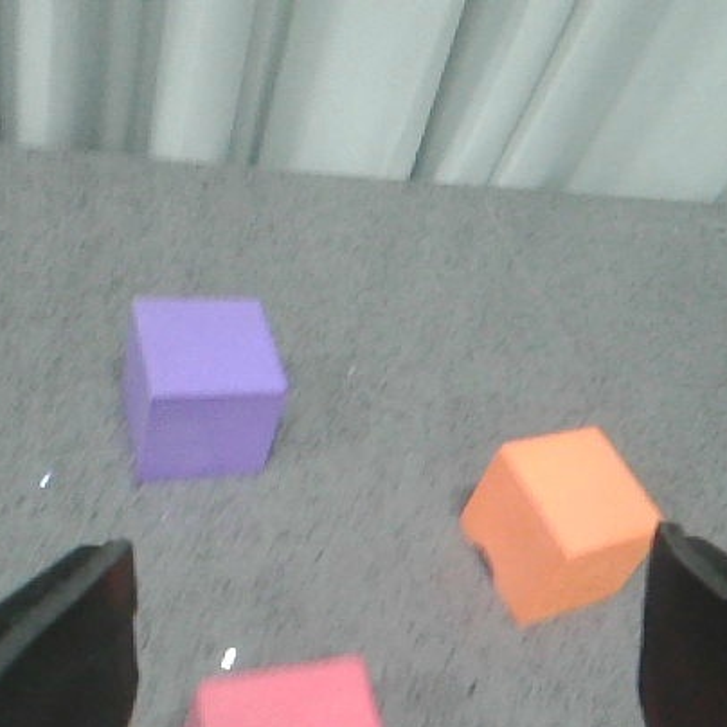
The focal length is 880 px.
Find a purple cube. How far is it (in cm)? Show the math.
Pixel: (204, 382)
Edge pixels: (206, 299), (206, 475)
Size in the image = 475 - 299 = 176 px
Actual size ~ 8.4 cm
Depth = focal length * actual size / size in the image = 880 * 8.4 / 176 = 42.0 cm
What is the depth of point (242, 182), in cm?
60.4
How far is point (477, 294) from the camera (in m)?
0.593
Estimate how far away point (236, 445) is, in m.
0.413
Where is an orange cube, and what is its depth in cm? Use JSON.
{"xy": [560, 517], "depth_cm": 39.0}
